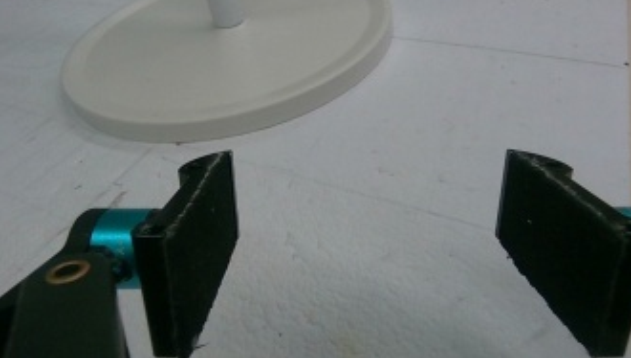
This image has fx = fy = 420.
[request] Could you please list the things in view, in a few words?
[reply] Round off-white base with a post, white surface, black gripper jaws with teal parts
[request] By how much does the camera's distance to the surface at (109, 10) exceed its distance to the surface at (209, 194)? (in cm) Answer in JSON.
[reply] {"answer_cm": 26.0}
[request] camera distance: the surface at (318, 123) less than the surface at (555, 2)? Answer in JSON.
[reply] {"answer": true}
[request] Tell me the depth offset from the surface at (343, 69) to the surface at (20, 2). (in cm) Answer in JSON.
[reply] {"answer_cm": 18.1}
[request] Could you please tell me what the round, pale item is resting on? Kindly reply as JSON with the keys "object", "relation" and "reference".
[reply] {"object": "round pale base", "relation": "on", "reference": "white surface"}
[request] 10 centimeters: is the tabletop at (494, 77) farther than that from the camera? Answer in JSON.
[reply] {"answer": true}
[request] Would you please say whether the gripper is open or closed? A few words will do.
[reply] It is open.
